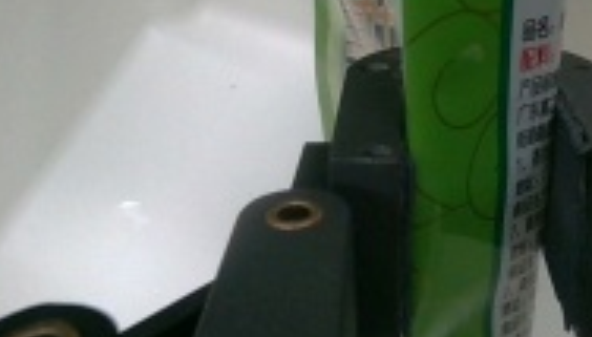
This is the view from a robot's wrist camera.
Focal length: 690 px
Prompt: Of point <590, 181> and the white bin at <48, 121>, which has the smaller depth?
Response: point <590, 181>

Prompt: How far does point <300, 51> lie from the point of view of this shot?
Response: 24.5 centimetres

Prompt: Please verify whether the lens is less than 4.1 centimetres from point <266, 215>. Yes or no?
Response: no

